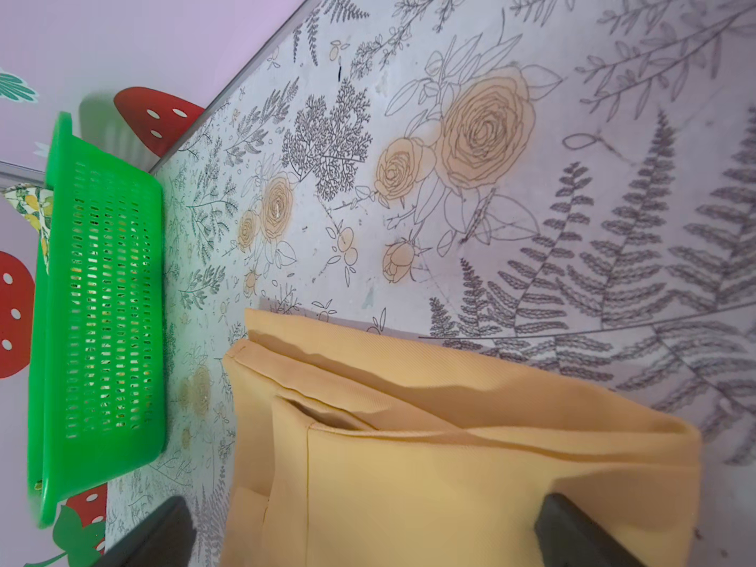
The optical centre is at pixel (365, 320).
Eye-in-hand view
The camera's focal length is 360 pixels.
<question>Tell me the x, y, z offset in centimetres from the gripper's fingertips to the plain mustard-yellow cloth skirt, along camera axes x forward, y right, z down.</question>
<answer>(4.0, 1.5, -0.4)</answer>
